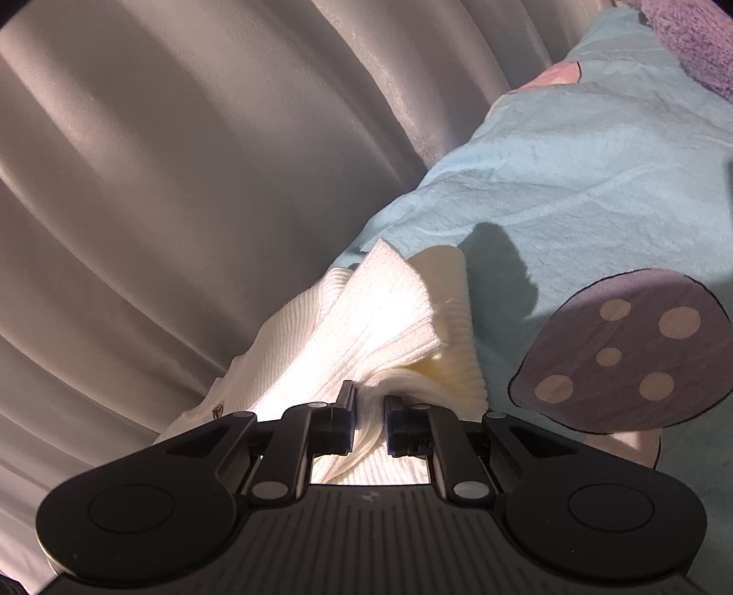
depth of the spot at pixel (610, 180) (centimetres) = 13.9
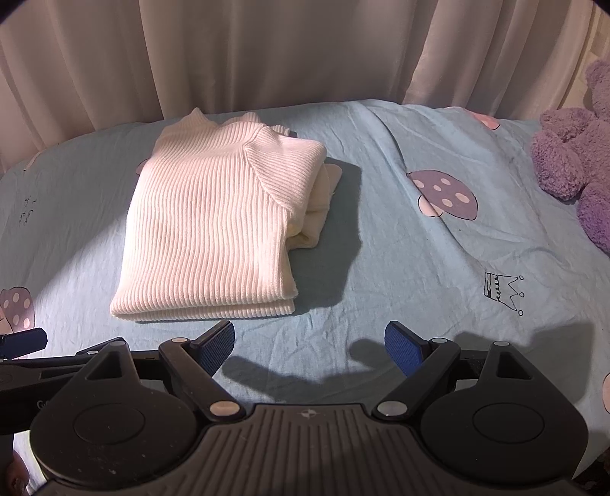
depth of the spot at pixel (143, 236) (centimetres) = 23.2
